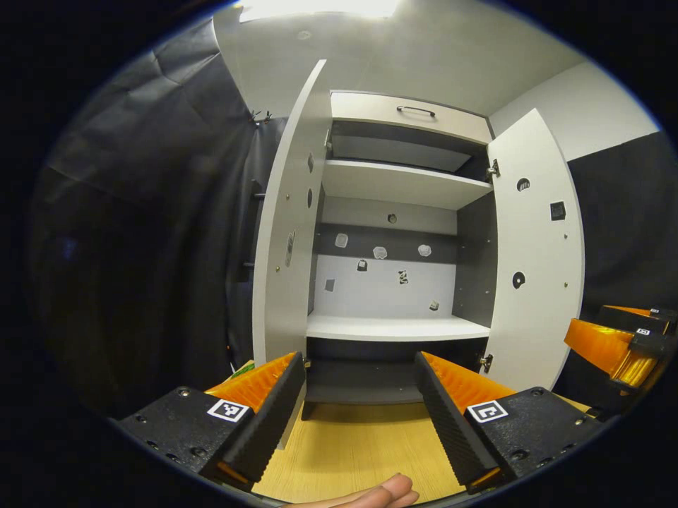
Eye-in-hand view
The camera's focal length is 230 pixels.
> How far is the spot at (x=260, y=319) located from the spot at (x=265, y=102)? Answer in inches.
49.4
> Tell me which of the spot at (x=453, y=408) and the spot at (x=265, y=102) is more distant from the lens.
spot at (x=265, y=102)
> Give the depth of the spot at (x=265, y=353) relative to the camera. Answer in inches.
8.9
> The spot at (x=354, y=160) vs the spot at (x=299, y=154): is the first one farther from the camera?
Yes.
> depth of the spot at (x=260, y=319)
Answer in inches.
8.9
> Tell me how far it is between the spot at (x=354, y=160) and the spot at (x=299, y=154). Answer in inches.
21.0
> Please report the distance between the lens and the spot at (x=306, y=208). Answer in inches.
15.1
